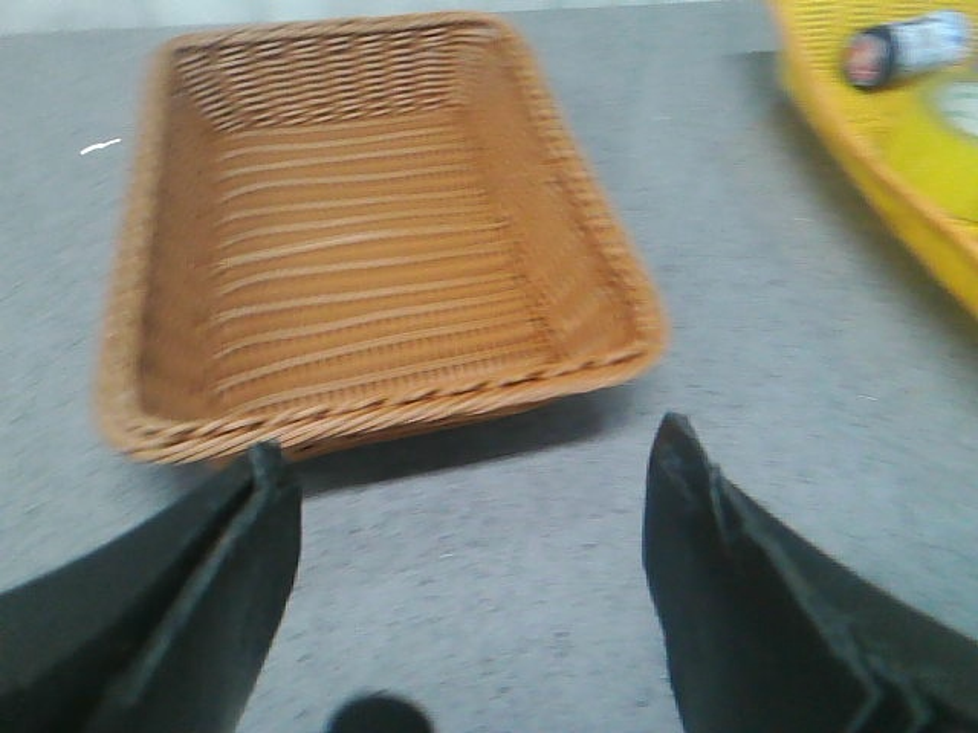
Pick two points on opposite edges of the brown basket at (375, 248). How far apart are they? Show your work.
True size ≈ 23.9 cm
Edges: (119, 252), (609, 215)
Size in the image = sqrt((609 - 119)^2 + (252 - 215)^2) = 491 px
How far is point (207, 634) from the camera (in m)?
0.082
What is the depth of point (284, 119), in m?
0.528
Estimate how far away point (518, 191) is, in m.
0.450
